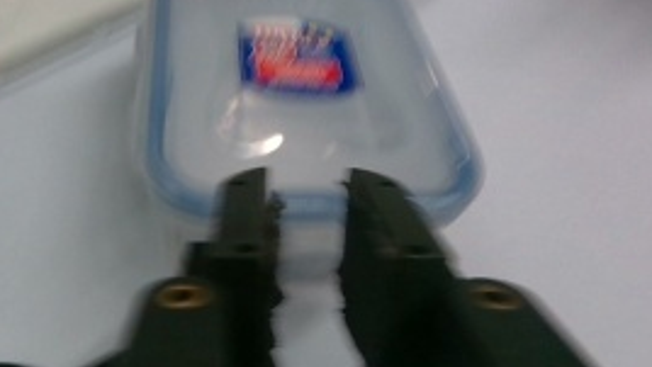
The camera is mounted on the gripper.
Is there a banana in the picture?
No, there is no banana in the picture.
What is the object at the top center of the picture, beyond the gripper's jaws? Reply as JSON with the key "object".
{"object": "clear plastic container"}
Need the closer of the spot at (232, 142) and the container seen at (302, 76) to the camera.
The spot at (232, 142).
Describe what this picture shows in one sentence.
A blurry view from a gripper shows its two dark jaws in front of a clear plastic container with a blue-edged lid on a pale surface.
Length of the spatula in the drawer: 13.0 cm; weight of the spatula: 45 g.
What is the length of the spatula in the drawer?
The spatula in the drawer is 13.0 cm long.
